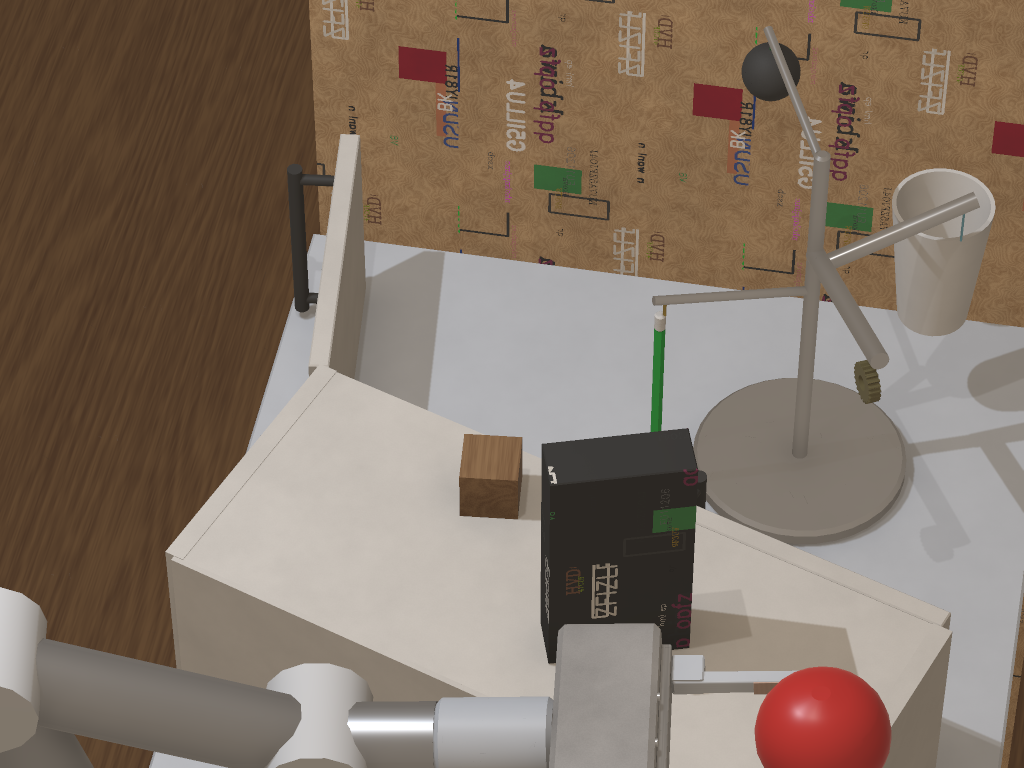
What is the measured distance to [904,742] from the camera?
2586 mm

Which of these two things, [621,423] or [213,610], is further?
[621,423]

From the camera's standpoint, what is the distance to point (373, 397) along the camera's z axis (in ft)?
8.95

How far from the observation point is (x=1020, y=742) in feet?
12.47

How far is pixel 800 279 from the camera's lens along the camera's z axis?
3086mm

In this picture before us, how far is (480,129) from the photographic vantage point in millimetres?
3034

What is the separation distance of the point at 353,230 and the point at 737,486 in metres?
0.33

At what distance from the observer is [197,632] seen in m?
2.67

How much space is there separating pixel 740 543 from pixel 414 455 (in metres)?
0.23

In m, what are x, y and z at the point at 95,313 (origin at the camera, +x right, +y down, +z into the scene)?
(-0.425, -0.072, 4.176)

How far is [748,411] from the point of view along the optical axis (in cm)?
291.6

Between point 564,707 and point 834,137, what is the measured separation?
0.77 meters

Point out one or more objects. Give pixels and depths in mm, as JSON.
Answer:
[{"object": "gear", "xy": [867, 382], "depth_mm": 2655}, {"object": "box", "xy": [618, 533], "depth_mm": 2489}]

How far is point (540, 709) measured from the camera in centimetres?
232.2

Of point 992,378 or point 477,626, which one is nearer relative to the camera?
point 477,626

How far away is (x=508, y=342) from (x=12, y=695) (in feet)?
2.69

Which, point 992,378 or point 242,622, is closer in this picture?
point 242,622

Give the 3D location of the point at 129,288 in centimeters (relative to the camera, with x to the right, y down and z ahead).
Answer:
(-39.3, -9.8, 420.0)
